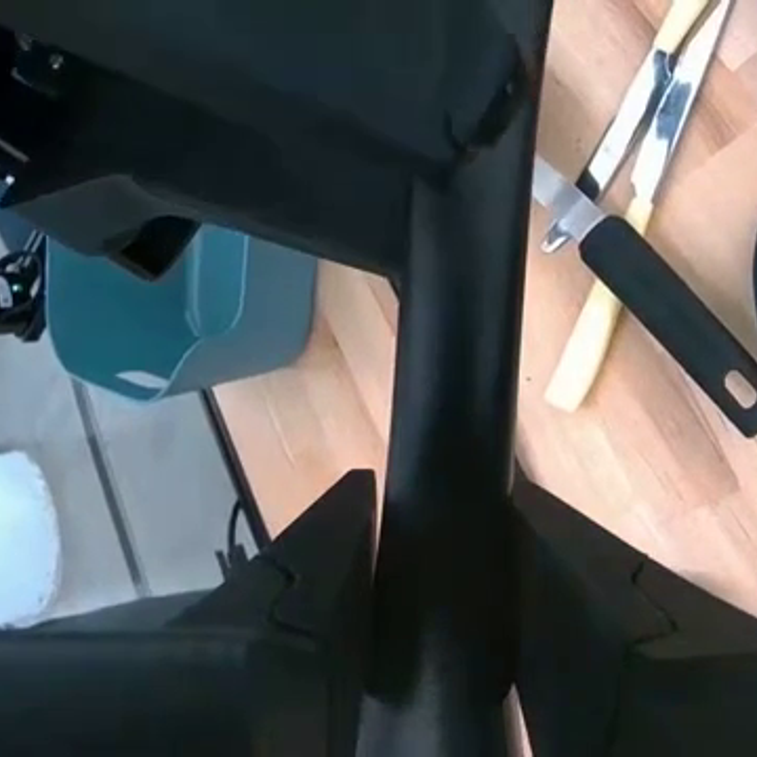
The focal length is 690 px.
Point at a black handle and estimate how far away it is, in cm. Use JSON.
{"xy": [640, 276], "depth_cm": 31.0}
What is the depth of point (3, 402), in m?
3.099
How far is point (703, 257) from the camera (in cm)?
31.8
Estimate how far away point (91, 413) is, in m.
2.529
